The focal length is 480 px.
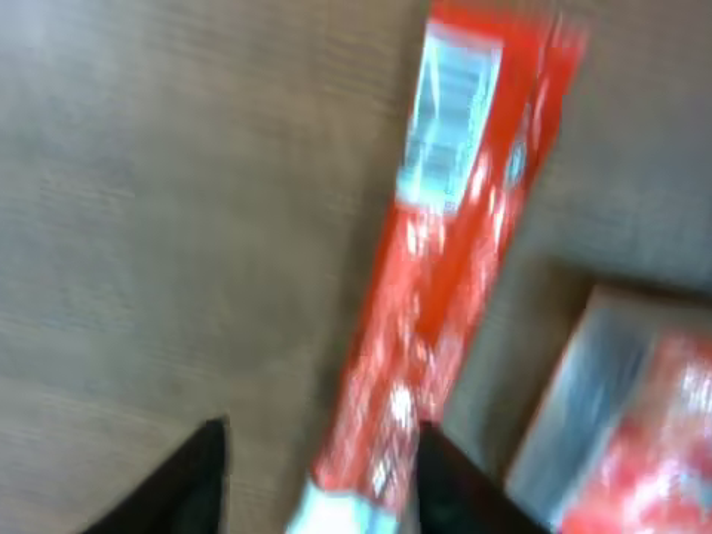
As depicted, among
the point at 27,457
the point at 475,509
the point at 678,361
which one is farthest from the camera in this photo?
the point at 27,457

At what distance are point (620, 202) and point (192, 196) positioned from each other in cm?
10.1

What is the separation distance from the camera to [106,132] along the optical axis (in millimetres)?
107

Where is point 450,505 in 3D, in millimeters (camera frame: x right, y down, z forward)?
(13, 34, 69)

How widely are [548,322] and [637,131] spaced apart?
1.93 inches

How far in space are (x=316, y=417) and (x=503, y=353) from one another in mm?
54

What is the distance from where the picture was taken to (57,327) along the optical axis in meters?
0.123

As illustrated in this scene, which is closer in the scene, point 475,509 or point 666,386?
point 475,509

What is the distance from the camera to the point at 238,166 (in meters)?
0.111

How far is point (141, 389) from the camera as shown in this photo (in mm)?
130

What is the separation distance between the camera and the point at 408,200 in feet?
0.351

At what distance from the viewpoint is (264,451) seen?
13.9 cm

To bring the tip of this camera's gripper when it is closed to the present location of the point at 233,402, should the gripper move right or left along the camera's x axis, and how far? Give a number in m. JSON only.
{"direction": "left", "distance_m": 0.027}

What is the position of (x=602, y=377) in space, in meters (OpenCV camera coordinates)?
(0.056, 0.025, 0.113)

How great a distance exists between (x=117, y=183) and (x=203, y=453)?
0.229ft

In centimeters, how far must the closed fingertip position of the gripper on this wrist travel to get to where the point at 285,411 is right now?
4.2

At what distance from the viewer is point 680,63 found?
0.350 ft

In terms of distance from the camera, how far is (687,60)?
0.107 m

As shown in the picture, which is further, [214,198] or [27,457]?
[27,457]

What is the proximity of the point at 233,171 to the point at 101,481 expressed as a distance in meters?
0.106

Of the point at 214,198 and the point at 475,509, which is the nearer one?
the point at 475,509

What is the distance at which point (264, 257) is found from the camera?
4.66 inches

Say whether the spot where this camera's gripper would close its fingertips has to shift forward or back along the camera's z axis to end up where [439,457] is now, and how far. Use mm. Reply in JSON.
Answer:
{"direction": "back", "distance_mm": 18}

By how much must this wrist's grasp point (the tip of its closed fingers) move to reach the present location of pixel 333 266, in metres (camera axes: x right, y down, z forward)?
(0.001, -0.035, 0.025)

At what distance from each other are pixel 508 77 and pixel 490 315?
57 millimetres

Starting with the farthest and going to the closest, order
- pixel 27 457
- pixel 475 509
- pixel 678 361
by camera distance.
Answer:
pixel 27 457 > pixel 678 361 > pixel 475 509

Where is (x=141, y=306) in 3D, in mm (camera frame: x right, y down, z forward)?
(-56, 10, 122)
